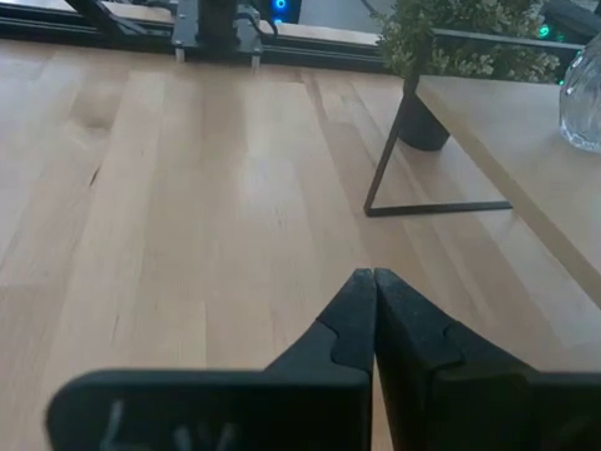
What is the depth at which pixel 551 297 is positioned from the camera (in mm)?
360

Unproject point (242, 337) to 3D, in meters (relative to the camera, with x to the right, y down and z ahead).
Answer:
(-0.041, 0.079, 0.291)

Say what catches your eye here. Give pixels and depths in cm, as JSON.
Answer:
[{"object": "tabletop", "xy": [154, 238], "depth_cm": 34.4}]

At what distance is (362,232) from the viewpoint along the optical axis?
0.386m

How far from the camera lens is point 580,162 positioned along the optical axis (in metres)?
0.246

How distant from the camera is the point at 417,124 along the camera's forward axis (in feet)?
1.603

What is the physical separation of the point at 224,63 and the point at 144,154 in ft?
0.806

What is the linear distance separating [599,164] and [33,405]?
0.374 metres

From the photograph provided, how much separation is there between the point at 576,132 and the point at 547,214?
100mm

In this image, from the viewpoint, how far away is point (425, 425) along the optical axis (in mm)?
62

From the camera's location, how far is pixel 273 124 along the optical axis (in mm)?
499

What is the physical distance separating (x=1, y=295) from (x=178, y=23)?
1.539 ft

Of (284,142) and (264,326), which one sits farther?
(284,142)

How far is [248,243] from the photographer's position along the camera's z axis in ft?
1.165

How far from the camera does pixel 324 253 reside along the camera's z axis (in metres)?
0.359

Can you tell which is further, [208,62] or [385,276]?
[208,62]

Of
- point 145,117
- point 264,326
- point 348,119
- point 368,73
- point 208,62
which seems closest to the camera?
point 264,326

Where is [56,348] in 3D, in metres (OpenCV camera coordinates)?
(-0.154, 0.078, 0.268)
